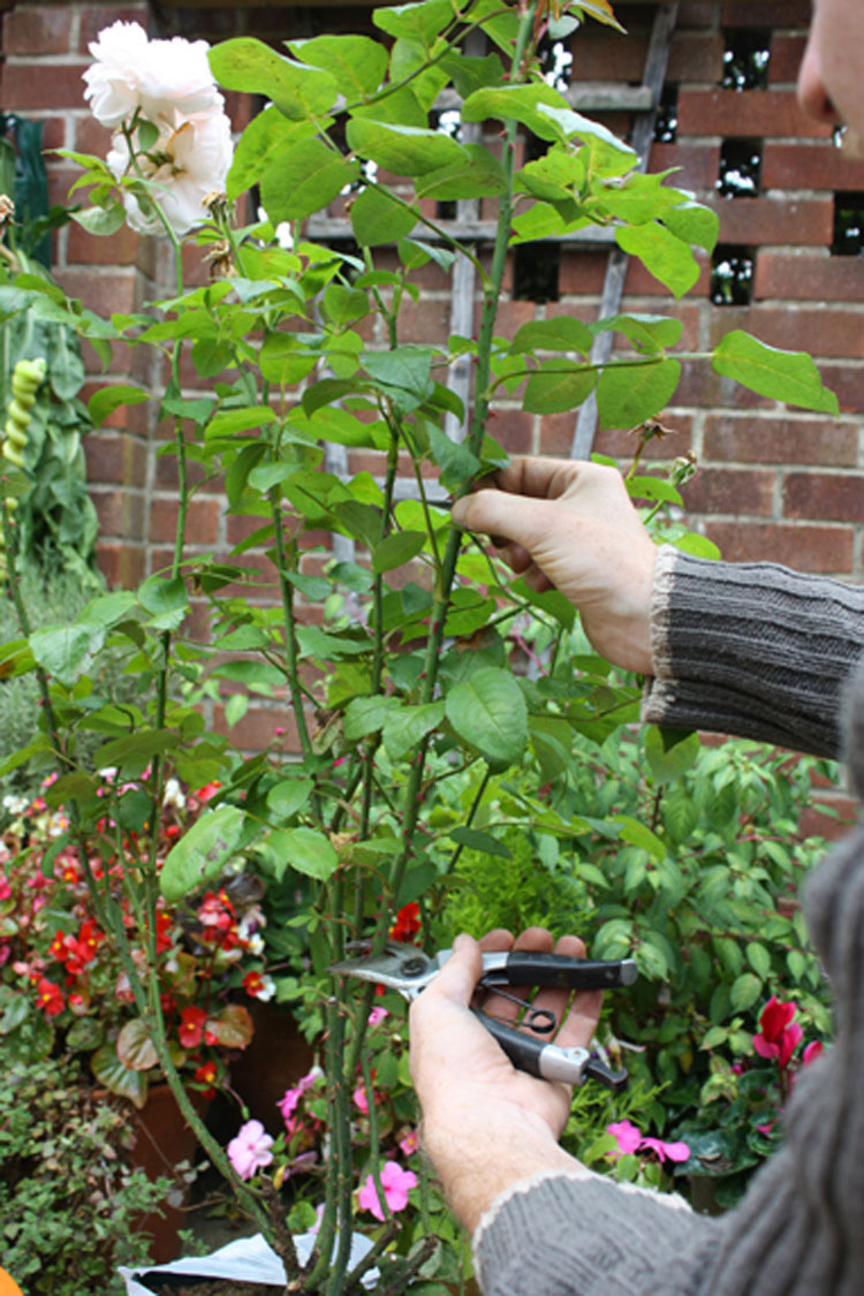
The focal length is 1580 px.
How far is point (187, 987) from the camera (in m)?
1.67
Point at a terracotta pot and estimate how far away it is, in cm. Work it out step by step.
Pixel: (160, 1160)
Endpoints: (163, 1085), (164, 1264)
Span in pixels = sqrt((164 - 163)^2 + (1264 - 1085)^2) = 179 px
Physical span ≈ 18.4 cm
Depth = focal length * physical span / span in pixels = 1580 * 18.4 / 179 = 162.4 cm
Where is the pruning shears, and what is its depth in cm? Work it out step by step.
Pixel: (500, 975)
Endpoints: (334, 964), (624, 1070)
Span in pixels = sqrt((624 - 334)^2 + (1070 - 964)^2) = 309 px
Physical span ≈ 19.5 cm
Depth = focal length * physical span / span in pixels = 1580 * 19.5 / 309 = 99.7 cm
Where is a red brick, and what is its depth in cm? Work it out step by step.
Pixel: (745, 114)
Endpoints: (677, 107), (830, 126)
Span in pixels = sqrt((830 - 677)^2 + (126 - 107)^2) = 154 px
Physical span ≈ 20.6 cm
Depth = focal length * physical span / span in pixels = 1580 * 20.6 / 154 = 211.4 cm
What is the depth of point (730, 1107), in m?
1.64
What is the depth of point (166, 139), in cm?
106.7
